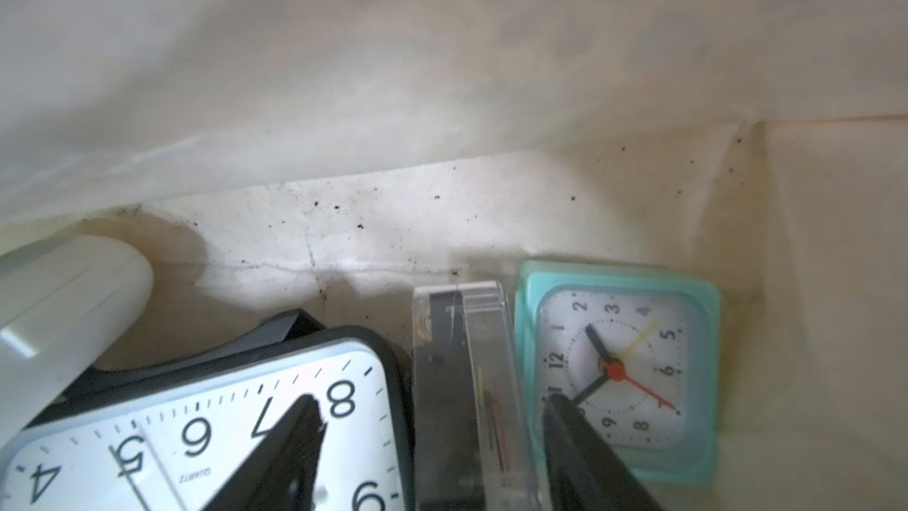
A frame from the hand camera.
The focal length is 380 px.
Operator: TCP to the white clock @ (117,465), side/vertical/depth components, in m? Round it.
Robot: left: 0.11 m, then down: 0.04 m, then forward: 0.01 m
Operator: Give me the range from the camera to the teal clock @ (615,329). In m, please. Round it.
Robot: 0.13 m
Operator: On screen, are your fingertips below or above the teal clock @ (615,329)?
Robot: below
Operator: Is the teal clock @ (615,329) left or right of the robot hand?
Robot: right
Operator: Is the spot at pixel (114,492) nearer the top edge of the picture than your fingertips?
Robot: no
